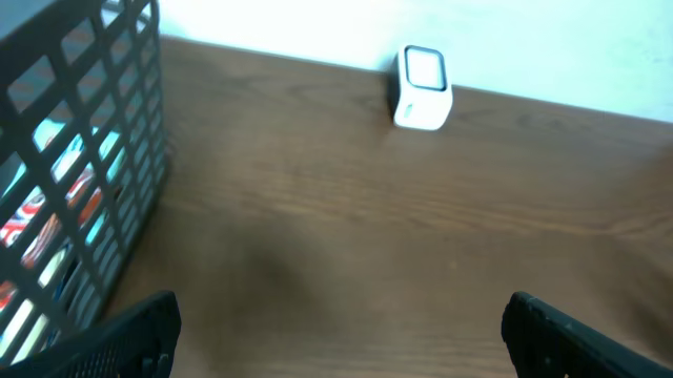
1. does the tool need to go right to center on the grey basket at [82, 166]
no
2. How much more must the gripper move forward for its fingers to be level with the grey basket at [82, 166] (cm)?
10.4cm
